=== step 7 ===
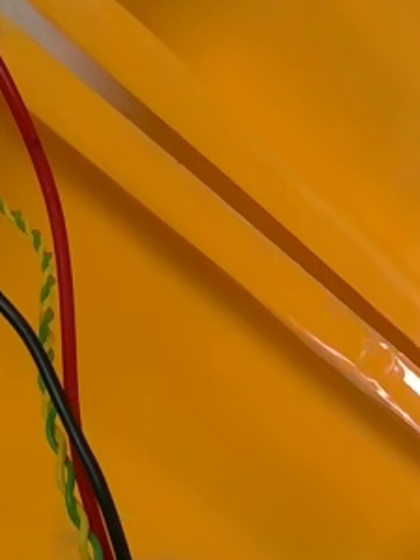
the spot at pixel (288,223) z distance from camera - 0.221 m
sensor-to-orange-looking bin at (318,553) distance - 0.312 m
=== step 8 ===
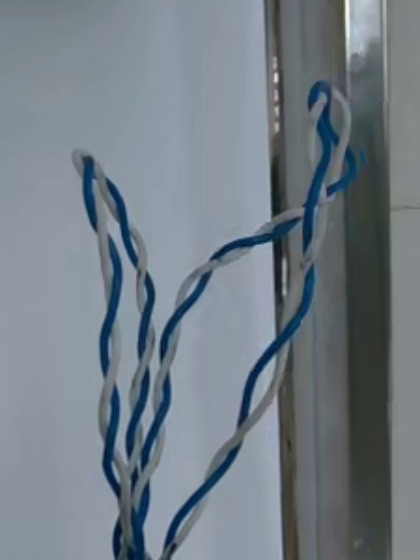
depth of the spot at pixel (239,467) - 0.222 m
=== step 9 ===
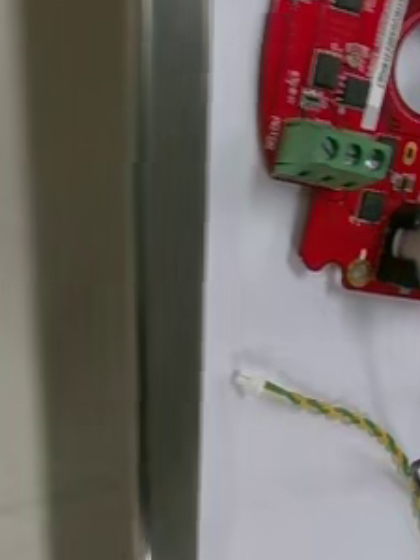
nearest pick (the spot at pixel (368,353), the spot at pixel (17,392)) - the spot at pixel (17,392)
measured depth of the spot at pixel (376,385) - 0.185 m
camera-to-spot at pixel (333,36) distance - 0.152 m
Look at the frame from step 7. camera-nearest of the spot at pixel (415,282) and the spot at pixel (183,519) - the spot at pixel (415,282)
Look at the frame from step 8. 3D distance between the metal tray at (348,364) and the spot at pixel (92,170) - 0.088 m
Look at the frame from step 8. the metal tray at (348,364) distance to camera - 0.196 m
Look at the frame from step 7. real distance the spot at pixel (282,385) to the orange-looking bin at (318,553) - 0.080 m
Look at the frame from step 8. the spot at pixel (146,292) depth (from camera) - 0.215 m
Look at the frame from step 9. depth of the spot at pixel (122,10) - 0.131 m
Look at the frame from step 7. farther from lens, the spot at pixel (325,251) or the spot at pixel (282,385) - the spot at pixel (282,385)
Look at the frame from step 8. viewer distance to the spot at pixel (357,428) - 0.196 m
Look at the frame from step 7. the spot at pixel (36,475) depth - 0.292 m
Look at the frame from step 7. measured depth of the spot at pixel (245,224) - 0.218 m
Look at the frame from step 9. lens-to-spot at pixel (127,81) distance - 0.134 m
